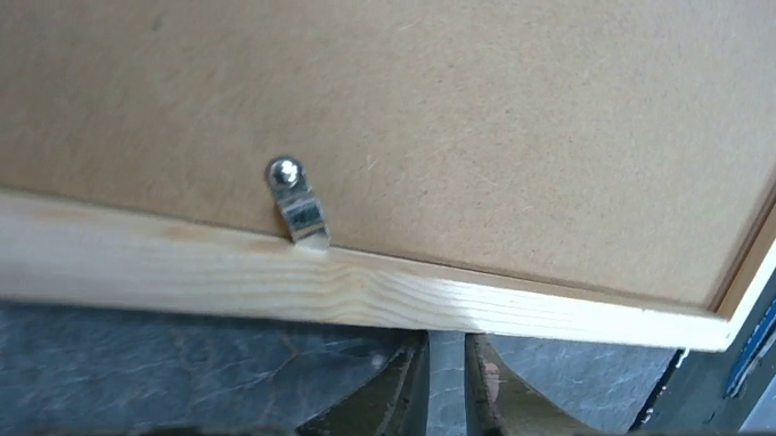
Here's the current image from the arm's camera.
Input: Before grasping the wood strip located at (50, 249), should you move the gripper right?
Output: No
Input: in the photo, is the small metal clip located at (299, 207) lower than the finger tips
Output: No
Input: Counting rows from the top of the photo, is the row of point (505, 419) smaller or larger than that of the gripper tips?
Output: Larger
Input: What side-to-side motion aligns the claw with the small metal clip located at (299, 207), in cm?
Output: Left by 3.3 cm
